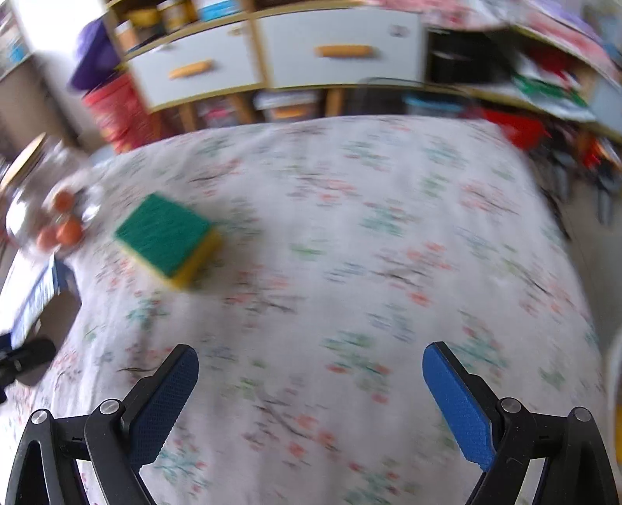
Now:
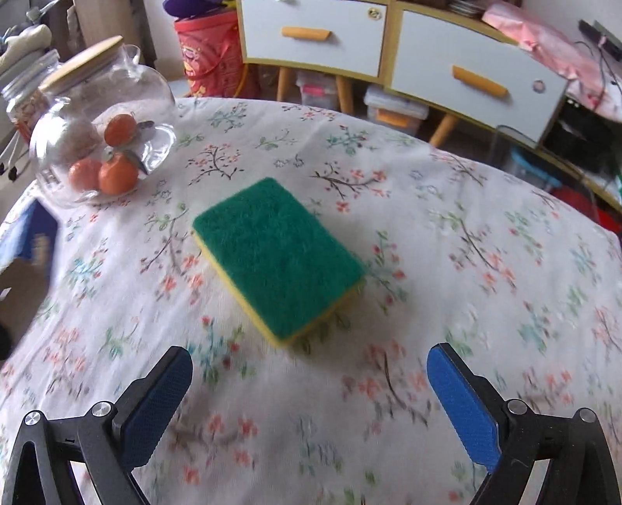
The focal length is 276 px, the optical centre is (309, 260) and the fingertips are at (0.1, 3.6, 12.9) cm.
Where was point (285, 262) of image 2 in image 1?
[165, 234]
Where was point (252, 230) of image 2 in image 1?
[146, 225]
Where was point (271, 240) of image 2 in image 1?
[157, 226]
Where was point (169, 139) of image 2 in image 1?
[98, 196]
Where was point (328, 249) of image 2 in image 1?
[188, 219]
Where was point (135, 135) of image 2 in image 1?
[76, 201]
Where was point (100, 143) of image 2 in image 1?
[53, 214]
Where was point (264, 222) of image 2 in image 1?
[152, 218]
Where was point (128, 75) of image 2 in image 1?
[54, 162]
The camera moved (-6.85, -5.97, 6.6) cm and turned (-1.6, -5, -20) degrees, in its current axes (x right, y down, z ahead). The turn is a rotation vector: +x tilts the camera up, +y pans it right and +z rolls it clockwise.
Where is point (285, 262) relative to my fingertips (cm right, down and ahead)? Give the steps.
Match in image 1: (165, 234)
Lens distortion: too large to triangulate
Estimated depth ≈ 13.0 cm
Right of the camera = (x - centre x) × depth / focal length = (285 - 309) × 13.0 / 276 = -1.1 cm
Down from the camera = (y - centre y) × depth / focal length = (262 - 260) × 13.0 / 276 = 0.1 cm
From the fingertips = (right, down, depth) - fingertips = (-1.1, 0.1, 13.0) - (0.1, 3.6, 12.9) = (-1.2, -3.5, 0.1) cm
Is that point where the fingertips would close? no
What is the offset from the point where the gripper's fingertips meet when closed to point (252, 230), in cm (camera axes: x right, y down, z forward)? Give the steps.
Match in image 1: (146, 225)
Lens distortion: too large to triangulate
Estimated depth ≈ 13.8 cm
Right of the camera = (x - centre x) × depth / focal length = (252 - 309) × 13.8 / 276 = -2.9 cm
Down from the camera = (y - centre y) × depth / focal length = (230 - 260) × 13.8 / 276 = -1.5 cm
From the fingertips = (right, down, depth) - fingertips = (-2.9, -1.5, 13.8) - (0.1, 3.6, 12.9) = (-3.0, -5.1, 0.9) cm
Is that point where the fingertips would close? no
